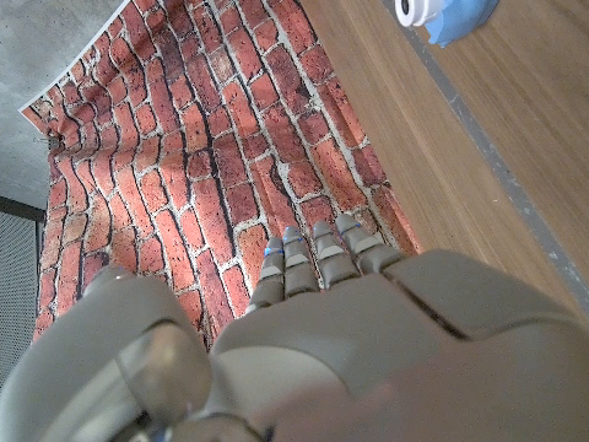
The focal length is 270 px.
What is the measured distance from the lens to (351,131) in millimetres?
629

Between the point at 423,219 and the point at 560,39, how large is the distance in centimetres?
29.6

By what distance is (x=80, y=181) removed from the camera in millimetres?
713

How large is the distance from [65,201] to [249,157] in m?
0.58

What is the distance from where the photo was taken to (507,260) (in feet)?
1.03

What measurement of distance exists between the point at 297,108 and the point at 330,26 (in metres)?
0.17

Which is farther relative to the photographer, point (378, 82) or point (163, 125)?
point (163, 125)

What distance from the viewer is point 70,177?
73.0 cm

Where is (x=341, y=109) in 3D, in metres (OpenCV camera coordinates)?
(0.101, -0.231, 0.648)

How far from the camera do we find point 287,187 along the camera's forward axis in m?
0.57

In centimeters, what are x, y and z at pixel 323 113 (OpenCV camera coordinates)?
(6.0, -22.7, 65.3)

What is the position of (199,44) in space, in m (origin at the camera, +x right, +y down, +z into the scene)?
(-0.290, -0.486, 0.799)

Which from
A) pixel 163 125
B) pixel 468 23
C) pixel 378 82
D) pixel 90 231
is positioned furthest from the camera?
pixel 163 125

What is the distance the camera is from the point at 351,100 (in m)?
0.60

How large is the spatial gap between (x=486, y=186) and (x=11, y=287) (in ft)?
5.57

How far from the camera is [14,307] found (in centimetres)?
105.3

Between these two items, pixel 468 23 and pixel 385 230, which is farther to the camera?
pixel 385 230

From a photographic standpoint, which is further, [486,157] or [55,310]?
[55,310]

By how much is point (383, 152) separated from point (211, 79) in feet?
1.68

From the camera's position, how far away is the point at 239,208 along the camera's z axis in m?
0.55

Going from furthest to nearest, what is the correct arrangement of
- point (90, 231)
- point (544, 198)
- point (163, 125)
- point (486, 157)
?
point (163, 125) > point (90, 231) > point (486, 157) > point (544, 198)

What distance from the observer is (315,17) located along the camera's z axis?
24.81 inches

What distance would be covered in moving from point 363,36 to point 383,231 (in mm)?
296
